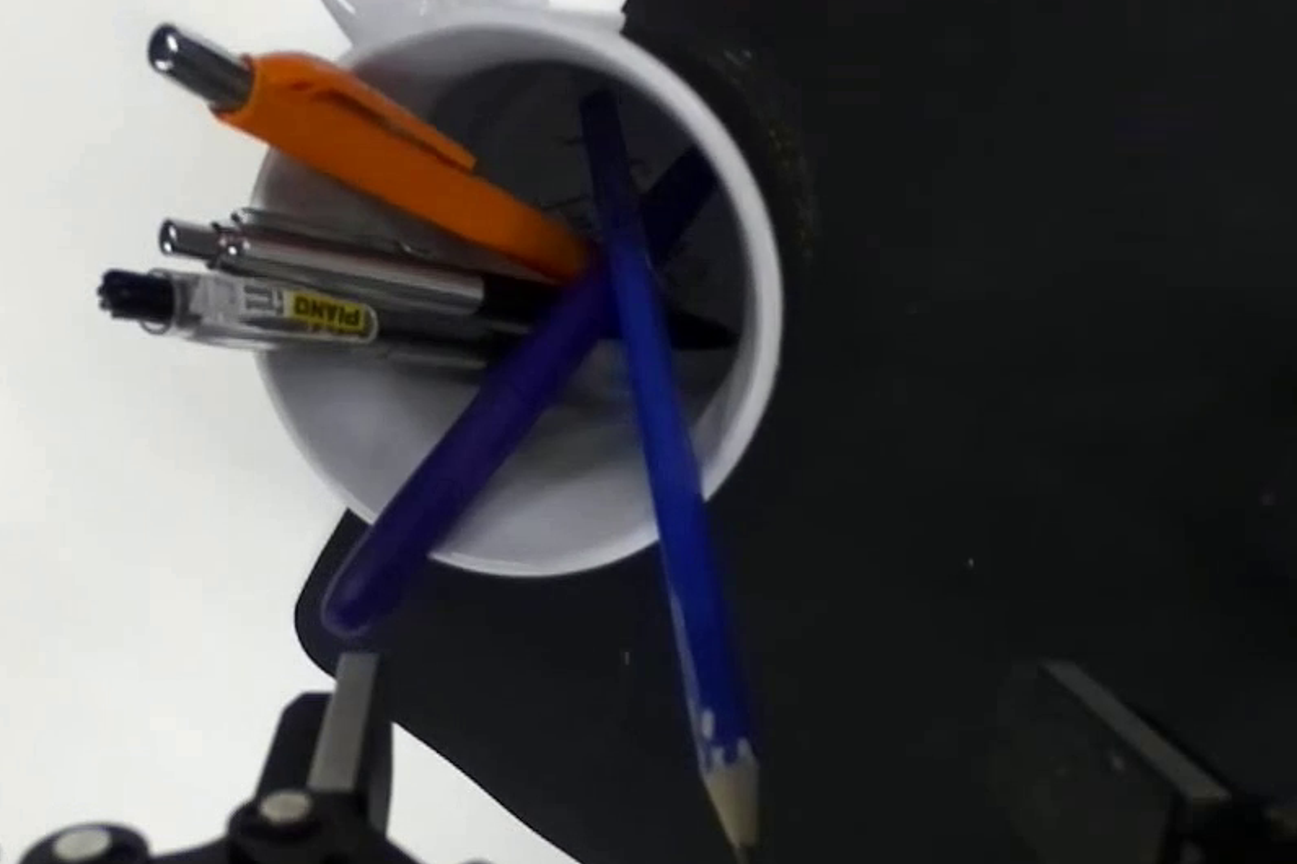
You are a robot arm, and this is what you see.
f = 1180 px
1. Report the depth value at the orange pen located at (x=289, y=98). Answer in a sentence.
It's about 16 cm away.
2. Which of the pen-filled mug located at (x=354, y=400) and the blue pencil located at (x=717, y=705) is at the front, depth-wise? Answer in a sentence.
It looks like the blue pencil is nearer.
3. How far is it from the pen-filled mug located at (x=354, y=400) over to the blue pencil located at (x=717, y=705)? Tell me briefly.
Looks like 9 cm.
4. Tell me if the orange pen located at (x=289, y=98) is wider than 2.4 cm. True or false?
False
